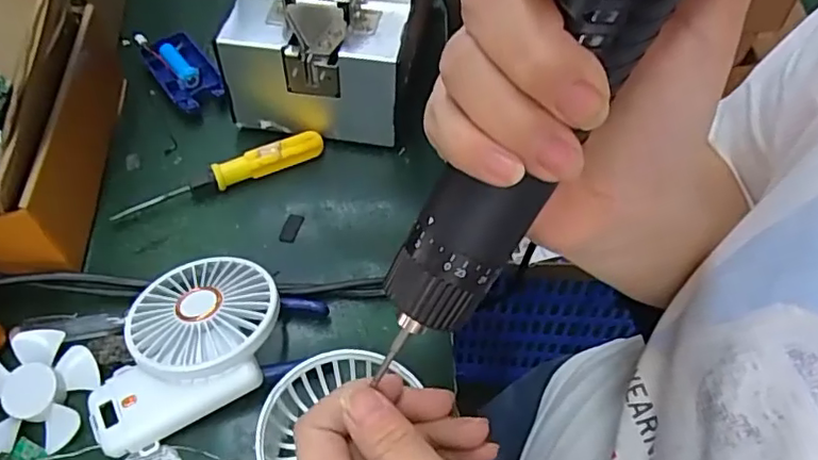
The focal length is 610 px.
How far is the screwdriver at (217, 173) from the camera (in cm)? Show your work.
Edge pixels: (108, 219), (323, 143)
Real size across the line of sight ≈ 16.2 cm
Size in pixels = √((323 - 108)² + (219 - 143)²) = 228 px
Distance = focal length × real size / size in pixels = 610 × 16.2 / 228 = 43.3 cm
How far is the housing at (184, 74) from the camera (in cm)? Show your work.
Edge pixels: (137, 33), (196, 116)
Real size across the line of sight ≈ 8.4 cm
Size in pixels = √((196 - 137)² + (116 - 33)²) = 102 px
Distance = focal length × real size / size in pixels = 610 × 8.4 / 102 = 50.2 cm
